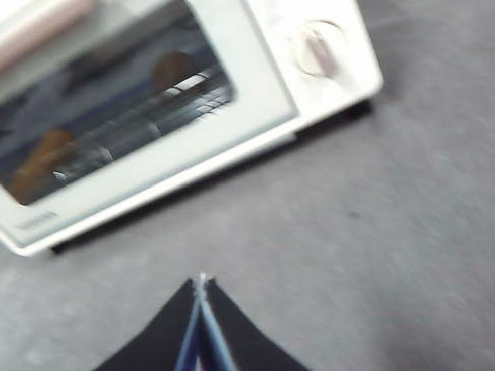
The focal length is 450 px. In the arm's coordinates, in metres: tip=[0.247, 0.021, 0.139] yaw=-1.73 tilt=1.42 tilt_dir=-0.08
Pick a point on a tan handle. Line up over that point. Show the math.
Tan handle: pixel (80, 3)
Where the gripper would land: below the image
Offset right in the image ≈ -0.046 m
Offset up in the image ≈ 0.205 m
Image right, in the arm's axes = (cos(yaw), sin(yaw)) = (cos(-1.73), sin(-1.73)) = (-0.159, -0.987)
Image up, in the arm's axes = (-sin(yaw), cos(yaw)) = (0.987, -0.159)
Move = offset right · image right + offset up · image up = -0.046 · (-0.159, -0.987) + 0.205 · (0.987, -0.159) = (0.210, 0.013) m
Goal = tip + move = (0.247, 0.021) + (0.210, 0.013) = (0.457, 0.034) m
Length of the move = √(0.210² + 0.013²) = 0.210 m
Lined up before moving (within 0.02 m)? 0.210 ≥ 0.02, so no
